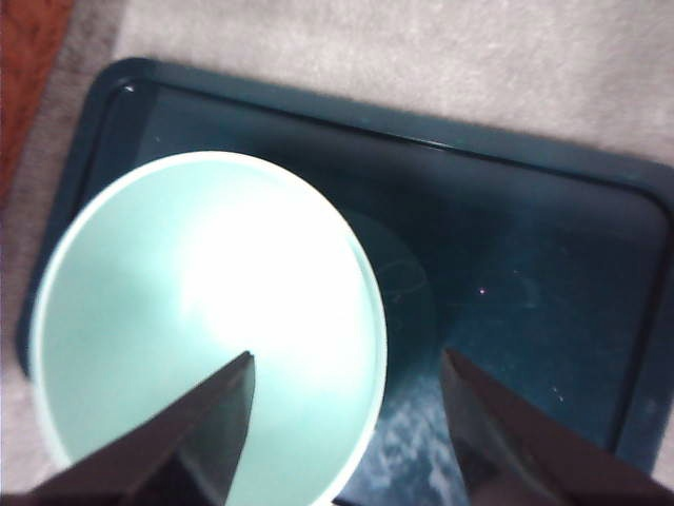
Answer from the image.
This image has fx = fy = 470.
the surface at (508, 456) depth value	3.2 inches.
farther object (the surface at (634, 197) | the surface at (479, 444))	The surface at (634, 197).
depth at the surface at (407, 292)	7.3 inches.
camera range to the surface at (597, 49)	7.0 inches.
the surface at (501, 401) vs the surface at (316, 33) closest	The surface at (501, 401).
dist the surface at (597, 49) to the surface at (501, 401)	5.9 inches.
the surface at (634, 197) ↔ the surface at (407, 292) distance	3.4 inches.
